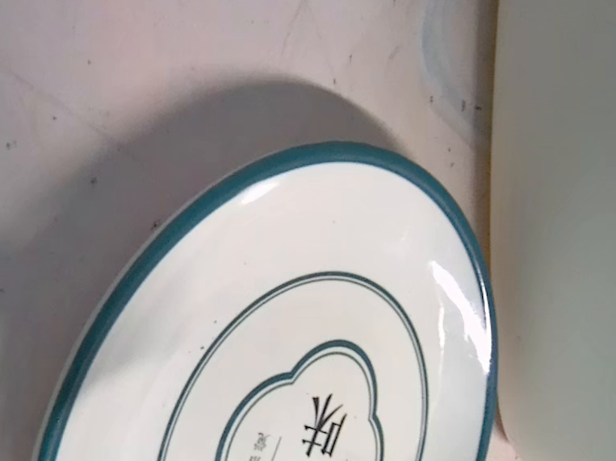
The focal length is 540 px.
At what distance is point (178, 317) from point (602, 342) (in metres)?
0.142

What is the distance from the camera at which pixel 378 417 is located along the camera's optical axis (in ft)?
0.649

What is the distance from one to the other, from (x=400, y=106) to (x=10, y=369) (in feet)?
0.466

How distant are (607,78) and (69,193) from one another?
0.152 meters

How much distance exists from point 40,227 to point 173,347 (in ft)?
0.142

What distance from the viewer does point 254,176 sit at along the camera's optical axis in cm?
13.2

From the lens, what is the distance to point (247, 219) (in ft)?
0.460

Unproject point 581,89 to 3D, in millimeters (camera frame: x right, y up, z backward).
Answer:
(74, 35, -194)

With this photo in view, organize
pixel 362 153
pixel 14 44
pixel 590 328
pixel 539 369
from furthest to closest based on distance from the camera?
pixel 539 369 → pixel 590 328 → pixel 362 153 → pixel 14 44

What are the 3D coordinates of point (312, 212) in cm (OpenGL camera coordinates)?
(0.0, 0.3, -15.8)

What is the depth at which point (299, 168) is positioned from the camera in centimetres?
14.3

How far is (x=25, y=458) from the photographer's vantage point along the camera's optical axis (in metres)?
0.110

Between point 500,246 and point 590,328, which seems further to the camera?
point 500,246

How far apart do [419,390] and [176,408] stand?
4.18 inches

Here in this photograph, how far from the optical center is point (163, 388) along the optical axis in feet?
0.434

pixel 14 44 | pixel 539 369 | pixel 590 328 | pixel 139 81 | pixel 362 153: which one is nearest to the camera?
pixel 14 44

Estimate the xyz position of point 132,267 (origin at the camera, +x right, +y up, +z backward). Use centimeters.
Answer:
(-3.7, -0.7, -11.0)

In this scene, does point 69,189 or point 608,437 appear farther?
point 608,437

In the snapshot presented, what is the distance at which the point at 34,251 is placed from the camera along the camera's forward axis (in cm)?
11.2

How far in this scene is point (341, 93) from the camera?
17.7 centimetres

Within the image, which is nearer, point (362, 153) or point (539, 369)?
point (362, 153)

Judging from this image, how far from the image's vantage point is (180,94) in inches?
5.44

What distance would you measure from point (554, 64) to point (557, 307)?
7.2 centimetres
